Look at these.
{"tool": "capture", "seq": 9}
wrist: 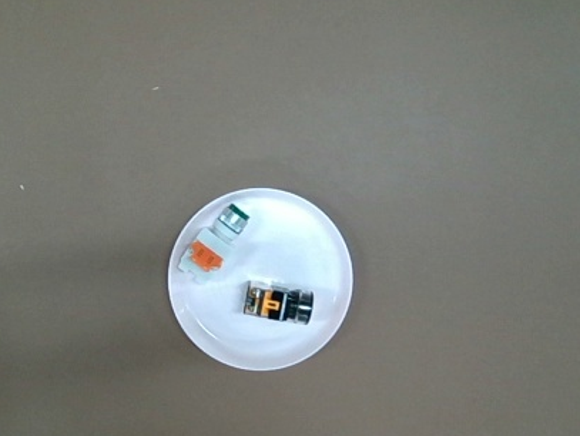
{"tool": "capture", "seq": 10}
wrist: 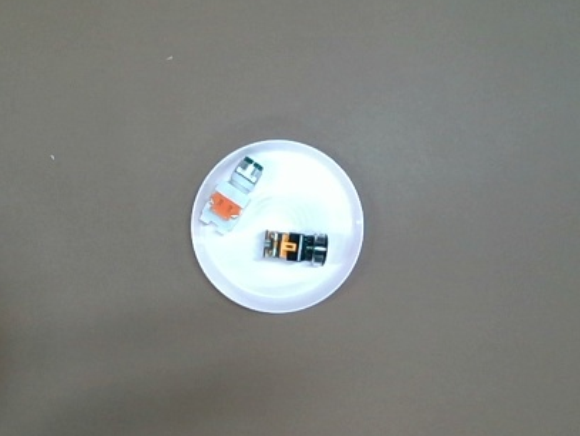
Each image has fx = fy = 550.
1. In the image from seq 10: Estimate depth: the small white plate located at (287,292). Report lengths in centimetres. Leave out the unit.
60.3
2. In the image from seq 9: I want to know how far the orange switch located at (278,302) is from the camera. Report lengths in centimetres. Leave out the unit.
53.5
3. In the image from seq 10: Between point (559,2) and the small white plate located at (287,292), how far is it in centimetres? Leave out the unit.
43.1
